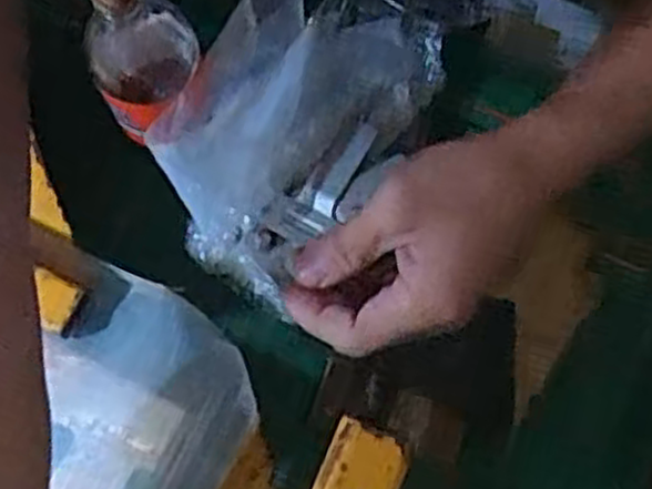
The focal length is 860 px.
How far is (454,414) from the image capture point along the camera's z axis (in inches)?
21.99

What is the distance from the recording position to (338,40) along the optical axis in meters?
0.58

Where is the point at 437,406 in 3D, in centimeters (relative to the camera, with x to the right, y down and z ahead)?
(7.2, 10.4, 56.0)

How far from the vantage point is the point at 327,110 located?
0.58 metres

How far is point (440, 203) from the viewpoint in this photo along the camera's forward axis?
358mm

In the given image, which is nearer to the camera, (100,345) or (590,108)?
(590,108)

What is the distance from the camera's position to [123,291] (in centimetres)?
50.0

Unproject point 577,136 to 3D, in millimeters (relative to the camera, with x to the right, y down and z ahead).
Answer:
(109, -47, 376)

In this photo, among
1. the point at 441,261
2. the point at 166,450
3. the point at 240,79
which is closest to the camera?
the point at 441,261

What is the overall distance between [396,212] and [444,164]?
28mm

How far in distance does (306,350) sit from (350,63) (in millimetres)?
195

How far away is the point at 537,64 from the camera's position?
0.63 meters

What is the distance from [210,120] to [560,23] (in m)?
0.27

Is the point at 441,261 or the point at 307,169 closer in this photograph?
the point at 441,261

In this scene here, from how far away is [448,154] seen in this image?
361 millimetres

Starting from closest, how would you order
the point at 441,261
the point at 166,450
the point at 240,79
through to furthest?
the point at 441,261
the point at 166,450
the point at 240,79

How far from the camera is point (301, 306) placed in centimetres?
38.7

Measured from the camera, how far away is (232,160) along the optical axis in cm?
54.5

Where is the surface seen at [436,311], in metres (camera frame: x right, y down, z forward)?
(0.046, 0.027, 0.359)

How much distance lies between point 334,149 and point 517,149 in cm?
20.9

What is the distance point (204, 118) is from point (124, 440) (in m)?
0.20

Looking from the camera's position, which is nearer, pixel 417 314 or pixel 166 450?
pixel 417 314

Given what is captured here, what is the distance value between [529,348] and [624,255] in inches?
3.46
